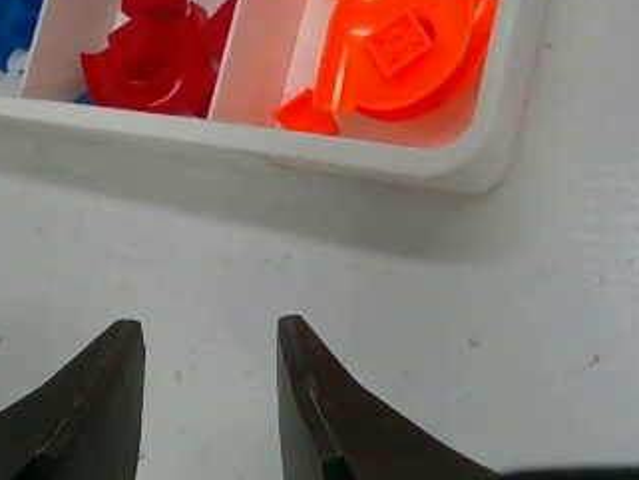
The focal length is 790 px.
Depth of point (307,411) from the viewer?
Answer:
9.8 cm
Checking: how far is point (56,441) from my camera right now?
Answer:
8.5 cm
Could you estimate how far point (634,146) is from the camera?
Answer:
22.6 cm
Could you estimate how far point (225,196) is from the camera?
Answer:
28.0 cm
